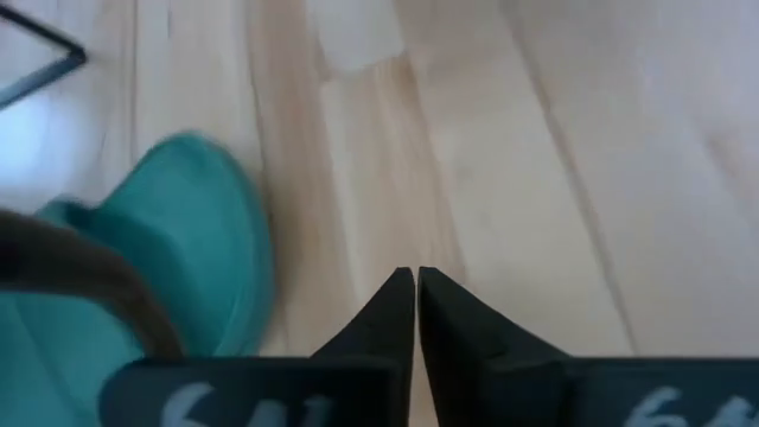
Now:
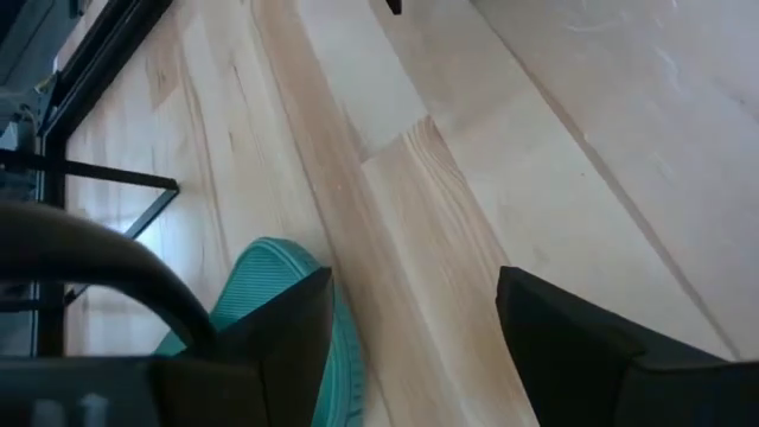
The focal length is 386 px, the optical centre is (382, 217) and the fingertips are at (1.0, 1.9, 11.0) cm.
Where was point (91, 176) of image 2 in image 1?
out of view
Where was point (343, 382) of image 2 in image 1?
[249, 295]
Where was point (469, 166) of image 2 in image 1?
[434, 117]
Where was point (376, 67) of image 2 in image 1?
out of view
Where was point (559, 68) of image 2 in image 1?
[547, 39]
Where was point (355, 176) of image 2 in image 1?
[309, 94]
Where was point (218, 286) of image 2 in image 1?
[116, 178]
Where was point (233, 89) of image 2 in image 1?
out of view
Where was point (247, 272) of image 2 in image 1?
[158, 166]
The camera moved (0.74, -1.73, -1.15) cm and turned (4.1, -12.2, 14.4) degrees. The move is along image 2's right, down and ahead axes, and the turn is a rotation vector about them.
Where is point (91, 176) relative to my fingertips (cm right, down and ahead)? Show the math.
In image 1: out of view, so can't triangulate
Depth by eye ≈ 24.9 cm
Right of the camera ≈ -19.0 cm
Down from the camera ≈ -2.7 cm
Offset = (right, down, depth) - fingertips = (-19.0, -2.7, 24.9) - (1.0, 1.9, 11.0) = (-20.0, -4.6, 13.9) cm
Between the fingers? no
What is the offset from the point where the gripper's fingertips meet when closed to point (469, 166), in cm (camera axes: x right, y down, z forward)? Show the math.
In image 1: (434, 117)
Lens distortion: small
With the camera's turn undone = (434, 117) rotated by (-4.1, 12.2, -14.4) degrees = (494, 121)
Disparity in y = 121 - 166 = -45 px
Pixels from centre = 121 - 217 = -96 px
Depth = (focal length × move down - pixels from centre × move ahead) / disparity = (386 × (-1.73) - (-96) × (-1.15)) / (-45) = (-667.78 - 110.4) / (-45) = -778.18 / (-45) = 17.3 cm
Right of the camera = (x - centre x) × depth / focal length = (469 - 382) × 17.3 / 386 = 3.9 cm
Down from the camera = (y - centre y) × depth / focal length = (166 - 217) × 17.3 / 386 = -2.3 cm
Offset = (right, down, depth) - fingertips = (3.9, -2.3, 17.3) - (1.0, 1.9, 11.0) = (2.9, -4.2, 6.3) cm
Between the fingers? no
